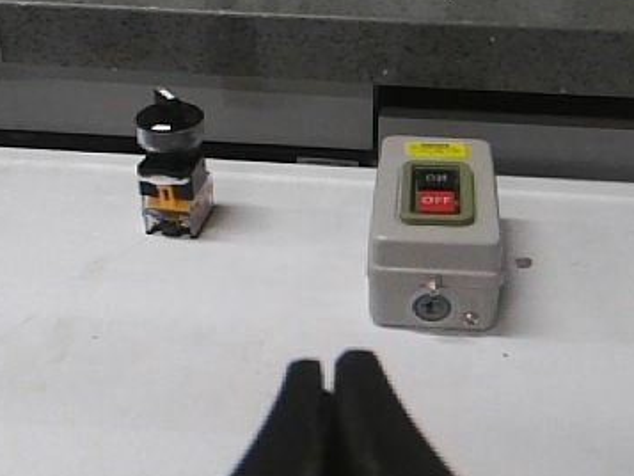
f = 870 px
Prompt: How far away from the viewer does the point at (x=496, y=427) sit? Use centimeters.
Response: 33.6 cm

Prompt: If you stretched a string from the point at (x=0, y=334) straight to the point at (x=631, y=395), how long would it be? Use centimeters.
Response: 26.8 cm

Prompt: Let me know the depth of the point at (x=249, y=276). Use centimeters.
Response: 42.4 cm

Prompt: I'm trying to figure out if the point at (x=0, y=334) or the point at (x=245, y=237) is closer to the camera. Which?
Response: The point at (x=0, y=334)

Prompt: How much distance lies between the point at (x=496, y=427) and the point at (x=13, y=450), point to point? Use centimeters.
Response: 18.1 cm

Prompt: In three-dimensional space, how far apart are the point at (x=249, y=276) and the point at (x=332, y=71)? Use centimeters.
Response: 12.9 cm

